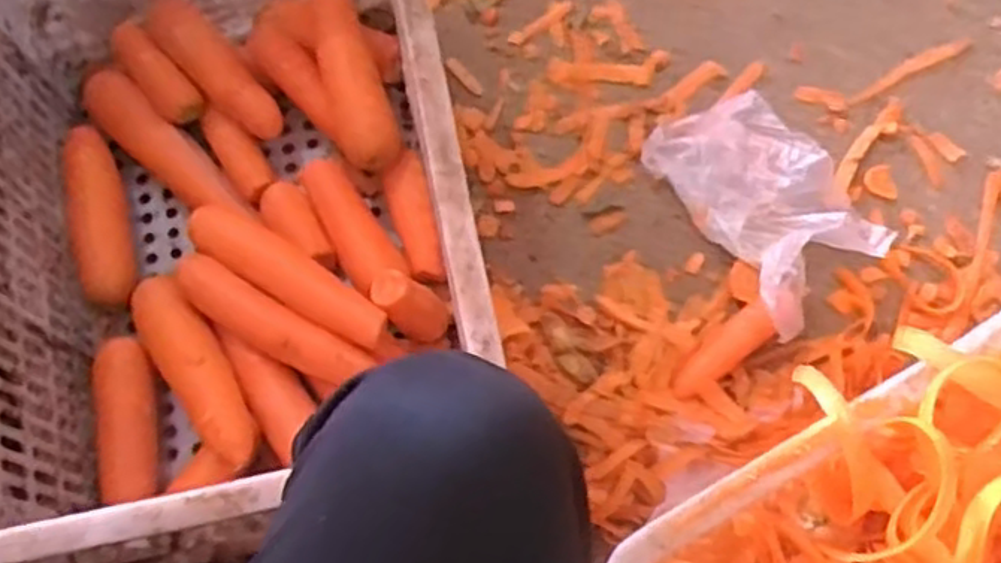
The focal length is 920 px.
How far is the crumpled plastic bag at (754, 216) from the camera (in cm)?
79.4
